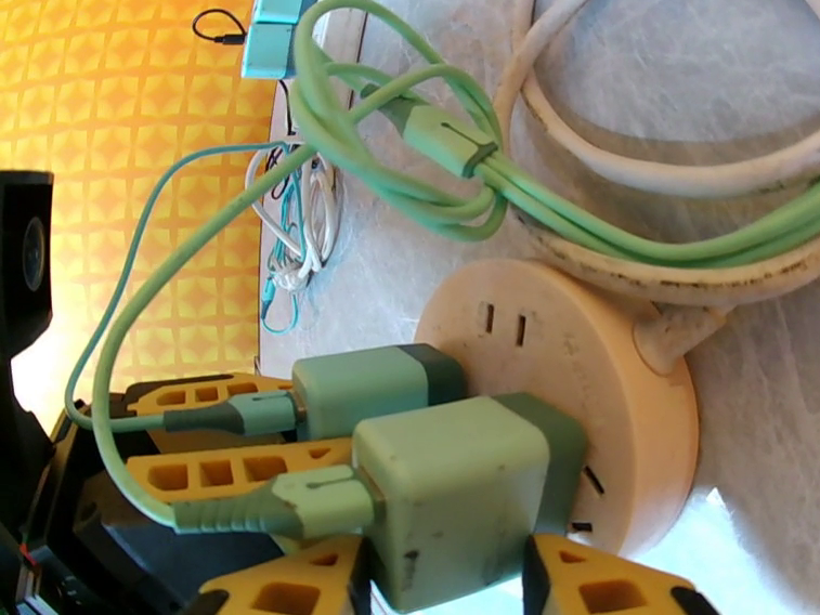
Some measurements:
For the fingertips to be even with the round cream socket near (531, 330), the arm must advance 3.7 cm.
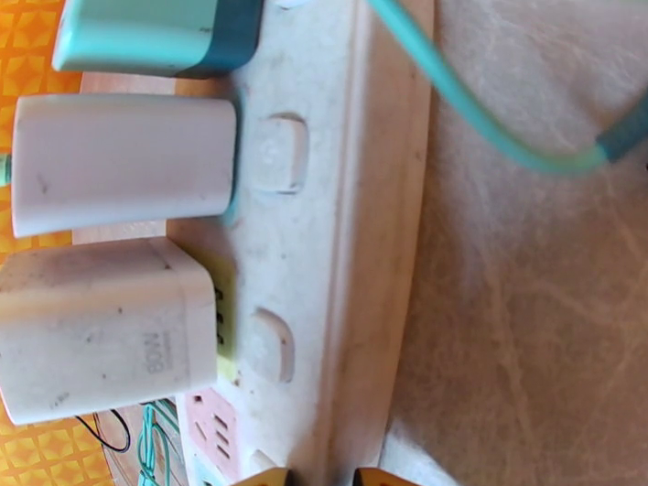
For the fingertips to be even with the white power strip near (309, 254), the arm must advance 0.9 cm.
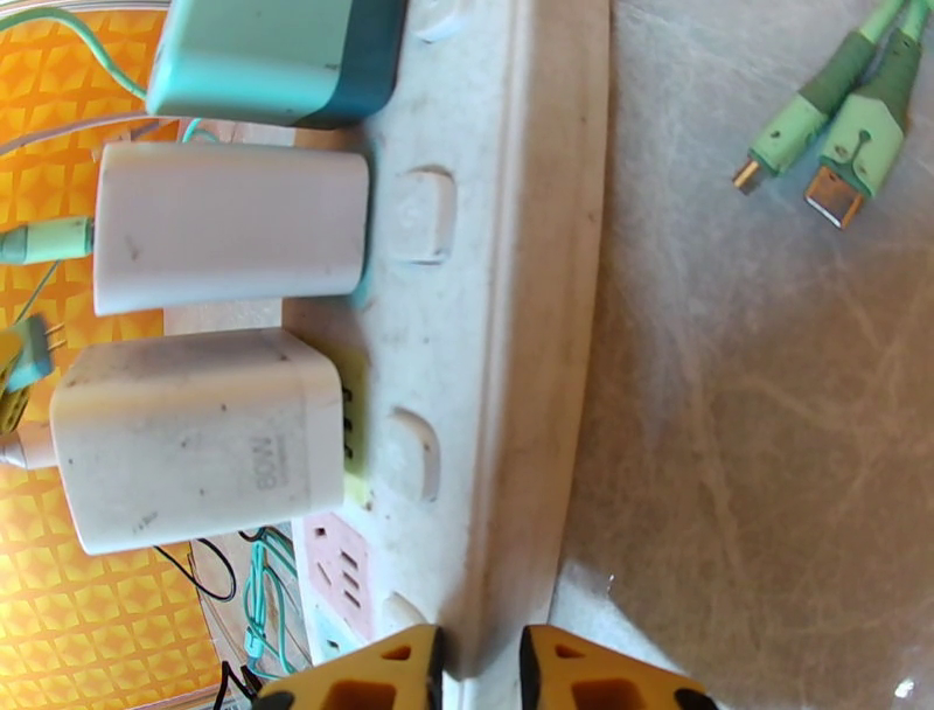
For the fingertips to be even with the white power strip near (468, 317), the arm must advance 1.0 cm.
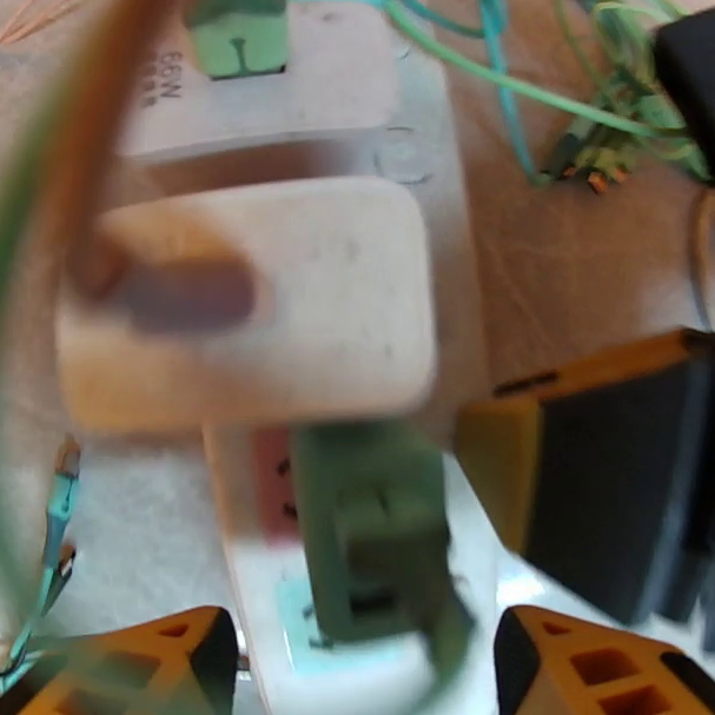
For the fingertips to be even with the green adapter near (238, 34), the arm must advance 1.6 cm.
